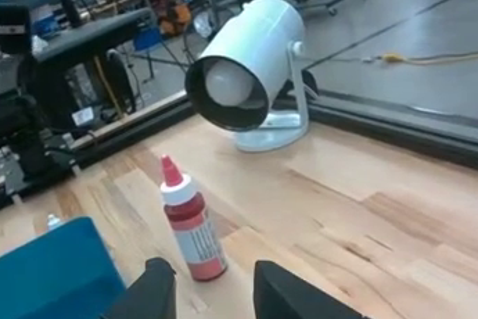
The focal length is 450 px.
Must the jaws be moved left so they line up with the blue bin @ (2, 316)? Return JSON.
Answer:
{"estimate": true}
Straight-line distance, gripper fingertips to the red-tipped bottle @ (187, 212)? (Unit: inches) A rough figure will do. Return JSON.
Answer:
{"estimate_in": 10}
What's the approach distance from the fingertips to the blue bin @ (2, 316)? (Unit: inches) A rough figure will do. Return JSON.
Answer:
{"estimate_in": 11}
